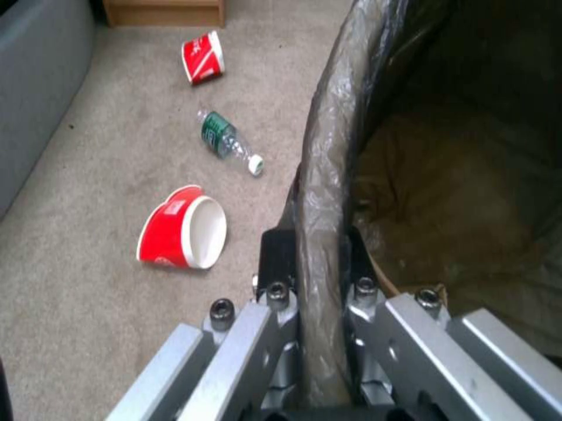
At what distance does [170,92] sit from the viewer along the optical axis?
0.791 meters

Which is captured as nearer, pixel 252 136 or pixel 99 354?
pixel 99 354

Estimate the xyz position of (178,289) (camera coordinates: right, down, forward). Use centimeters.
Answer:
(-17.4, 9.5, 48.9)

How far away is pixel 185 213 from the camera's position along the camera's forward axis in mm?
464

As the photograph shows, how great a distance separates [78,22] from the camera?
76.0 cm

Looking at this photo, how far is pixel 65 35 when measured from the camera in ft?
2.322

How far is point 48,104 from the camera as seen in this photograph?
2.088ft

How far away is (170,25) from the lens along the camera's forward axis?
3.284 ft

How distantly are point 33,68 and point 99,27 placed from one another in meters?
0.441

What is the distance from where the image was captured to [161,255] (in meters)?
0.478

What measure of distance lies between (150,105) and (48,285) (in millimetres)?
410

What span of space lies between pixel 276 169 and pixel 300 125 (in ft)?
0.464

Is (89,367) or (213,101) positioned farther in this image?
(213,101)

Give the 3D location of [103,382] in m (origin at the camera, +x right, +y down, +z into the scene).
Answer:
(-0.253, 0.178, 0.409)

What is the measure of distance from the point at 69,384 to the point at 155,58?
72.4 centimetres

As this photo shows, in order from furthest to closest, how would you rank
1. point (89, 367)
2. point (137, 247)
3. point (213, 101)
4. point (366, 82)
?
1. point (213, 101)
2. point (137, 247)
3. point (89, 367)
4. point (366, 82)

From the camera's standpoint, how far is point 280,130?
71.2 cm

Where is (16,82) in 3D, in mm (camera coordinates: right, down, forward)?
(-506, -190, 550)

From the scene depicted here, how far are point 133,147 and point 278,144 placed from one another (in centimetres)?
33.9

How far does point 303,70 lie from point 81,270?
2.265 feet

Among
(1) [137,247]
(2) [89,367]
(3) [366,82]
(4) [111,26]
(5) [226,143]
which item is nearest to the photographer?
(3) [366,82]

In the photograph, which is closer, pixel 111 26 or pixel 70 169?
pixel 70 169

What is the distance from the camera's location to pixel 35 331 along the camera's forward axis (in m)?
0.437
